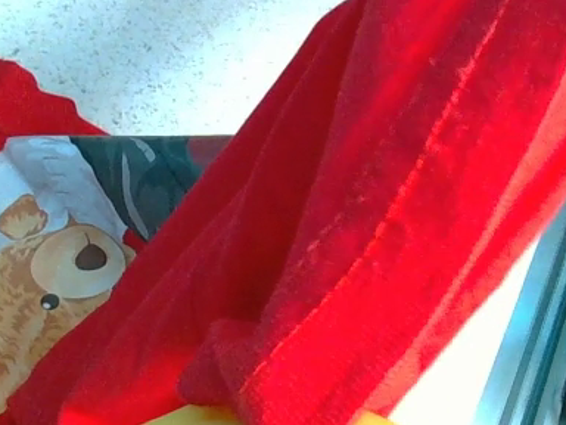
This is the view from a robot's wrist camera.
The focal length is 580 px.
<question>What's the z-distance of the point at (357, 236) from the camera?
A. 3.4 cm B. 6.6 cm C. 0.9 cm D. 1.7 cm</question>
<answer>B</answer>
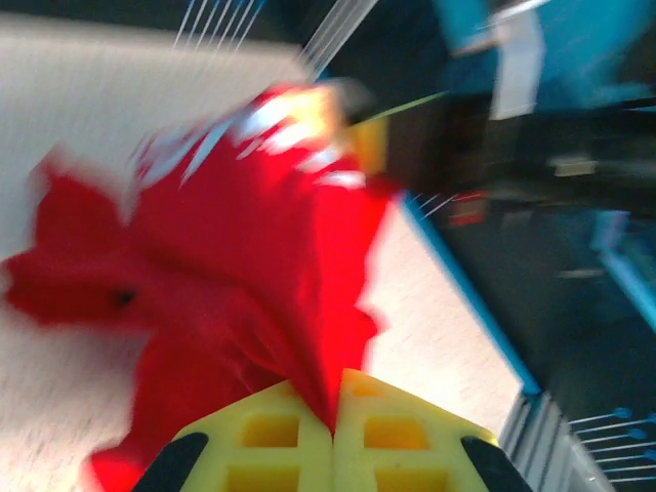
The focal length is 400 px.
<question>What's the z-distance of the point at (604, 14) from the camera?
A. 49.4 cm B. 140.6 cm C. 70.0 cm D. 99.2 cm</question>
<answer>A</answer>
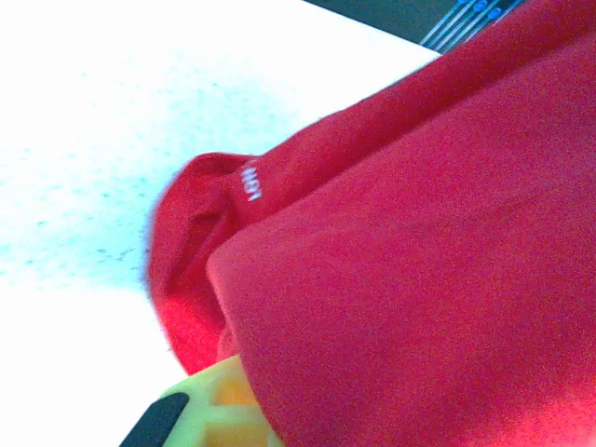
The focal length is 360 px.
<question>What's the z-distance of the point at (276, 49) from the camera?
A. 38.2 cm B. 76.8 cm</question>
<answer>A</answer>
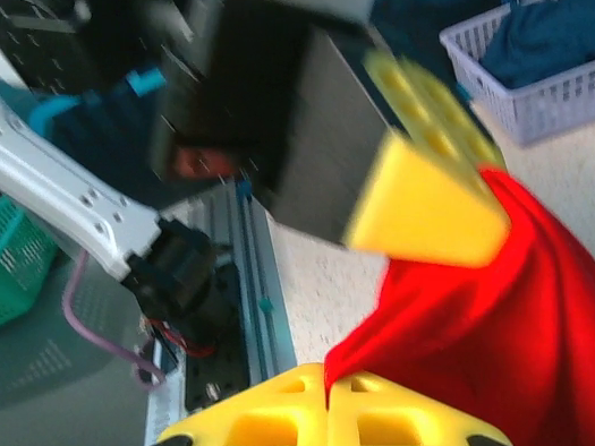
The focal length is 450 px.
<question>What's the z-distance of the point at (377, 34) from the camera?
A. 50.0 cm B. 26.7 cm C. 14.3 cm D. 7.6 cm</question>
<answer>C</answer>
